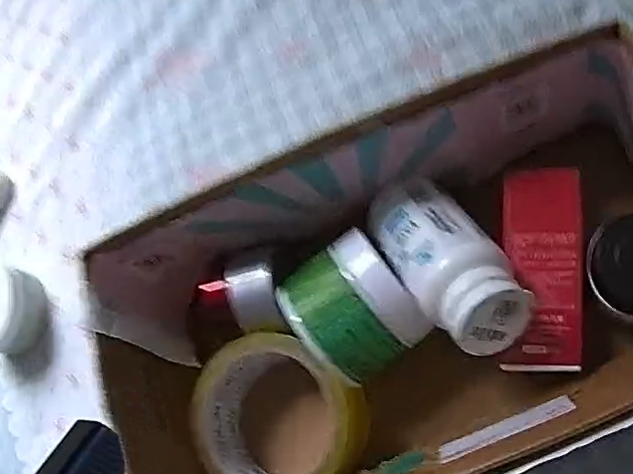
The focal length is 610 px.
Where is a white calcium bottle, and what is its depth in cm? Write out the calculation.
Location: (446, 260)
Opposite edges: (412, 294), (488, 237)
Size in the image = sqrt((488 - 412)^2 + (294 - 237)^2) = 95 px
Actual size: about 4.5 cm
Depth = focal length * actual size / size in the image = 610 * 4.5 / 95 = 28.9 cm
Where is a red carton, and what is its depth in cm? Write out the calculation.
Location: (539, 197)
Opposite edges: (540, 371), (542, 170)
Size in the image = sqrt((542 - 540)^2 + (371 - 170)^2) = 201 px
Actual size: about 10.4 cm
Depth = focal length * actual size / size in the image = 610 * 10.4 / 201 = 31.6 cm
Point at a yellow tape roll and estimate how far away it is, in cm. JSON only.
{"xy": [246, 358], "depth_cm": 33.4}
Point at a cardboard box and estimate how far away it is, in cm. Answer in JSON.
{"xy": [589, 103], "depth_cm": 32.6}
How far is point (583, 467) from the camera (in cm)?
30.5
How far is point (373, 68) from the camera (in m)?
0.400
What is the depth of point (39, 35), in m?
0.498
